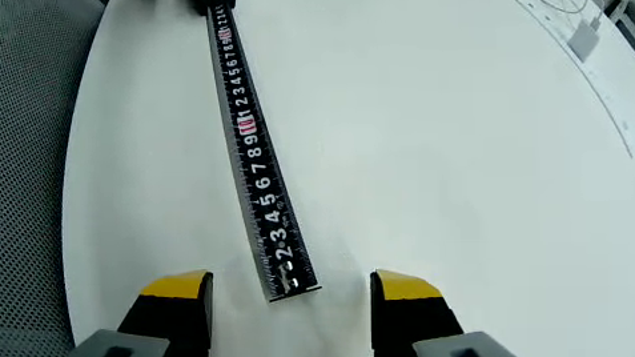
- the tape measure breadth (inches): 1.0
